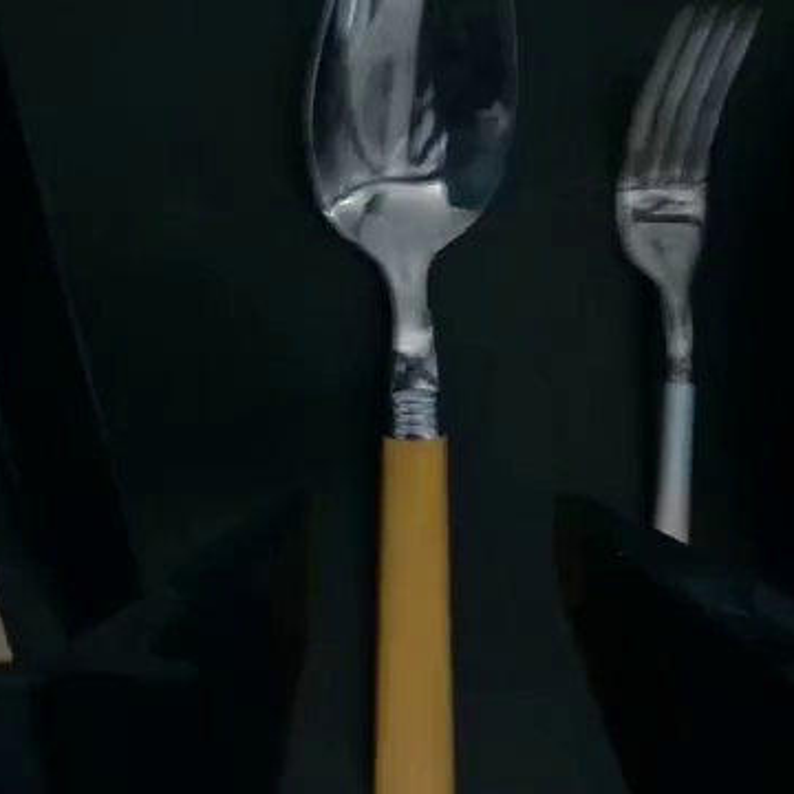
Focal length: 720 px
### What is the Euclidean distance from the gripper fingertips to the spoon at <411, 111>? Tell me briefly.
Roughly 8.1 centimeters.

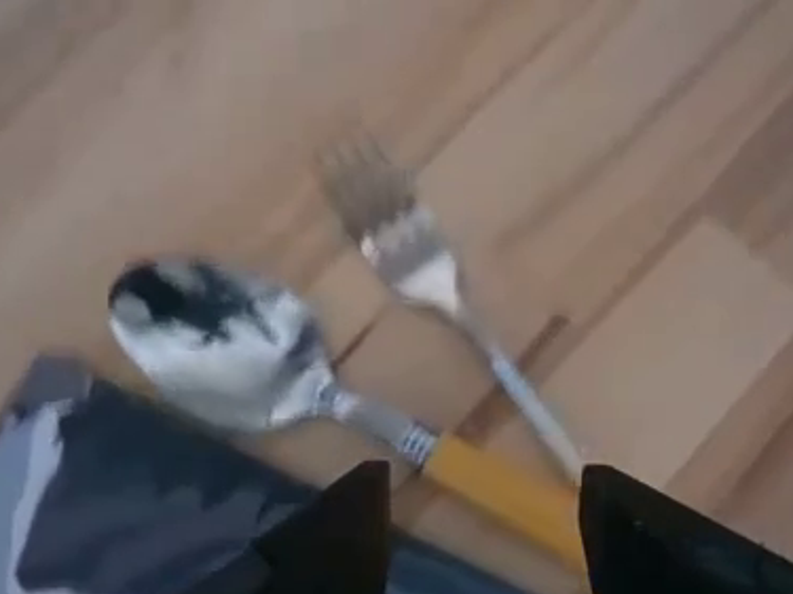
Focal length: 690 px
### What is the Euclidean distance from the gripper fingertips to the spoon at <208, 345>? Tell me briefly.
Roughly 10.9 centimeters.

